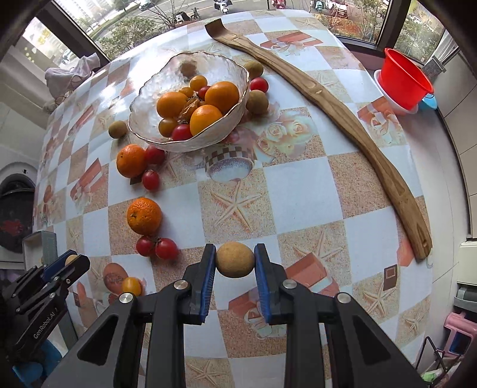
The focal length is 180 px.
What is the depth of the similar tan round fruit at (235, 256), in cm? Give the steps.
Real size ≈ 2.3 cm
Endpoints: (235, 241), (235, 278)
Size in pixels = 278 − 241 = 37 px
Distance from the camera = focal length × real size ÷ size in pixels = 180 × 2.3 ÷ 37 = 11.2 cm
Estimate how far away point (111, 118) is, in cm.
22.8
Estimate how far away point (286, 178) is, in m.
0.165
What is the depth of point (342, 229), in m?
0.147
